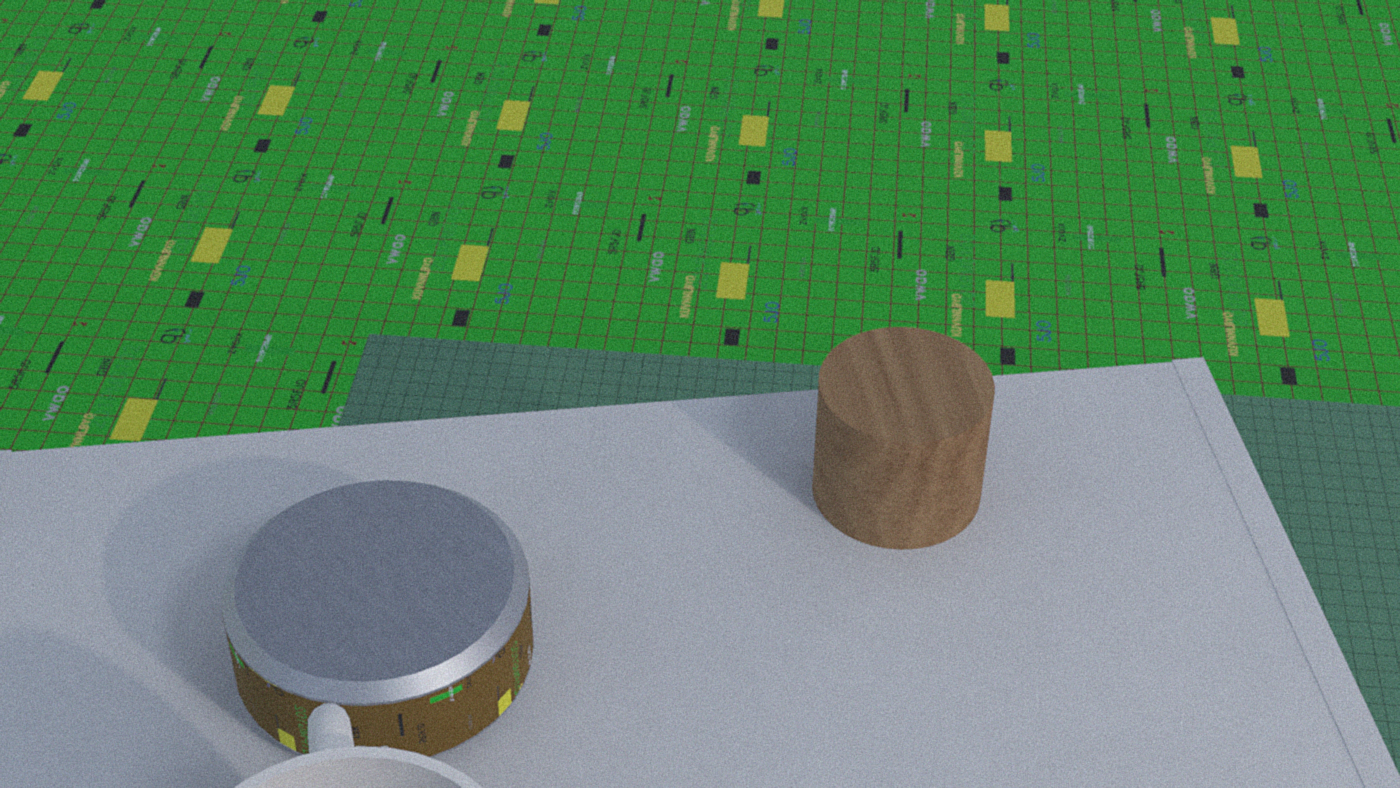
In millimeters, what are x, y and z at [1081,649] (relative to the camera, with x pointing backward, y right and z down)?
(-618, 111, 74)

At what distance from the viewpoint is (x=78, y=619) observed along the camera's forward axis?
2.045 ft

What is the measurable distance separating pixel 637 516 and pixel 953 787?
0.137m

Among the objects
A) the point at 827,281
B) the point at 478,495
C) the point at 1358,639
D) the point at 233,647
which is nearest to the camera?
the point at 233,647

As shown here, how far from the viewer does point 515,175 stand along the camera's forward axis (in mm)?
2436

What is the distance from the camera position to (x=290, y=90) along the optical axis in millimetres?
2563

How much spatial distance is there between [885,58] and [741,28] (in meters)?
0.189

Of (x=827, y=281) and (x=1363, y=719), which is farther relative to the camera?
(x=827, y=281)

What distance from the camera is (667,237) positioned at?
2350 mm

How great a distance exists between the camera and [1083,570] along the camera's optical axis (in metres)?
0.642

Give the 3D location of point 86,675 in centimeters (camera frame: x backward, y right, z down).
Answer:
(-60.7, -17.5, 8.0)

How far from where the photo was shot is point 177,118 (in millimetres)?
2516

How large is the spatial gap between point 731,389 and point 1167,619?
62.1 centimetres

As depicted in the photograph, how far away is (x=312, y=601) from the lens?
0.582m

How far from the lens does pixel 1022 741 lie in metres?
0.592

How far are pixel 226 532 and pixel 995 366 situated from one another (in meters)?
1.606

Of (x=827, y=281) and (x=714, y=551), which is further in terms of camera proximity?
(x=827, y=281)
